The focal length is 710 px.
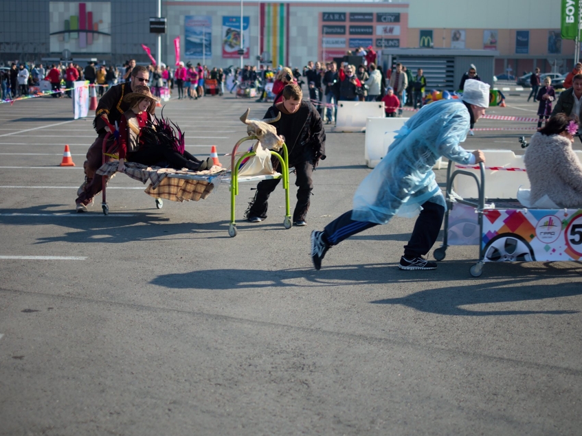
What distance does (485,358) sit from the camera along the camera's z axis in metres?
4.61

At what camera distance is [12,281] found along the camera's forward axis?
6132mm

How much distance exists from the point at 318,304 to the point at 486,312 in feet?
4.27

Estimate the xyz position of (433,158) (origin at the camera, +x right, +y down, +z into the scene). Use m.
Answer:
(1.26, -0.53, 6.32)

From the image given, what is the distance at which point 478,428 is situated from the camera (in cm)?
370

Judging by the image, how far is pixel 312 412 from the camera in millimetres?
3842

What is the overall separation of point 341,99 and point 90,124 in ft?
29.0

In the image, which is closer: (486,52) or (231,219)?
(231,219)

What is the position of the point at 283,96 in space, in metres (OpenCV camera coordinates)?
(-0.09, -1.38, 8.05)

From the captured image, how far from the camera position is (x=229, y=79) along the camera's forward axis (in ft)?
161

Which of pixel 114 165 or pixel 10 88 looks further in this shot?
pixel 10 88

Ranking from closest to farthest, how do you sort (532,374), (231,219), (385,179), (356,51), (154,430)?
(154,430) < (532,374) < (385,179) < (231,219) < (356,51)

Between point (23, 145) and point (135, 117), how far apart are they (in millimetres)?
8920

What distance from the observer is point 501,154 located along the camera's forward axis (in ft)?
29.3

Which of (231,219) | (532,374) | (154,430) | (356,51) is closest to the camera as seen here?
(154,430)

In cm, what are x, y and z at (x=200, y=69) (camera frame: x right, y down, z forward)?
(-532, -881, 4192)

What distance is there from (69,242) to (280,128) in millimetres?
2701

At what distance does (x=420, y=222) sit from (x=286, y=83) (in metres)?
3.85

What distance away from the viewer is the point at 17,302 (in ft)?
18.3

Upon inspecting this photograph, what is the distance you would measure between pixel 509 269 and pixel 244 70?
40.9 metres

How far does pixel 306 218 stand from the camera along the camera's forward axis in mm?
8853

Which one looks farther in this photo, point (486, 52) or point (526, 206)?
point (486, 52)

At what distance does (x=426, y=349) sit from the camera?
474cm
